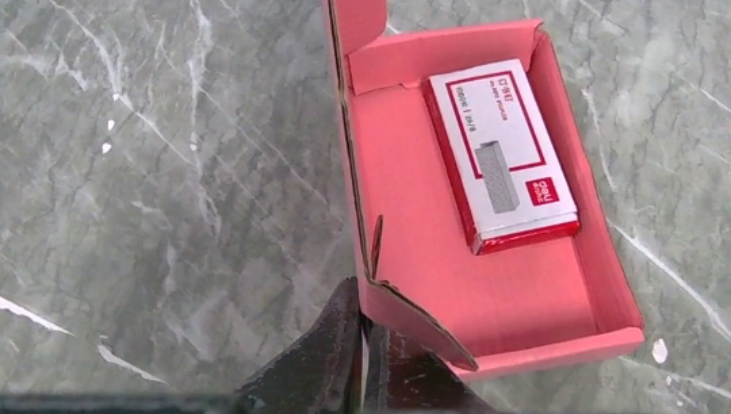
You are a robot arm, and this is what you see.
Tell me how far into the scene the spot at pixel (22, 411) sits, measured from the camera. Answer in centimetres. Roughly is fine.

3 cm.

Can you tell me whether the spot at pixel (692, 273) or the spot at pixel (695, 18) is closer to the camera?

The spot at pixel (692, 273).

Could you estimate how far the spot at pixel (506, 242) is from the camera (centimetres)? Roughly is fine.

21 cm.

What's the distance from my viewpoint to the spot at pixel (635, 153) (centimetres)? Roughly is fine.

23 cm.

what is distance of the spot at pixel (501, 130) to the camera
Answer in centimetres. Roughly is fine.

22 cm.

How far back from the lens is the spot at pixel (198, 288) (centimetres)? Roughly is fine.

22 cm.

